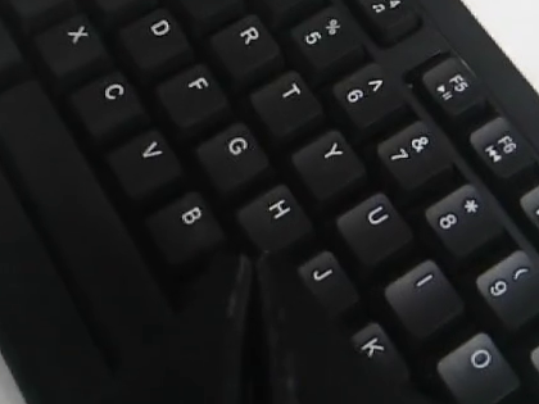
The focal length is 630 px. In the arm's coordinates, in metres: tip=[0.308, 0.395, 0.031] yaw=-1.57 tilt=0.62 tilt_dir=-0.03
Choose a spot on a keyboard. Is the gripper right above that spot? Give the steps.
Keyboard: at (144, 72)
Where the gripper would land: (246, 331)
Gap right in the image ≈ -0.026 m
Gap up in the image ≈ 0.063 m
Image right, in the arm's axes = (cos(yaw), sin(yaw)) = (cos(-1.57), sin(-1.57)) = (0.001, -1.000)
Image up, in the arm's axes = (-sin(yaw), cos(yaw)) = (1.000, 0.001)
Move = gap right × image right + gap up × image up = -0.026 × (0.001, -1.000) + 0.063 × (1.000, 0.001) = (0.063, 0.026) m
New position = tip + move = (0.308, 0.395) + (0.063, 0.026) = (0.371, 0.421) m
Distance to move = √(0.063² + 0.026²) = 0.068 m
Lined up (within 0.02 m)? 0.068 ≥ 0.02, so no
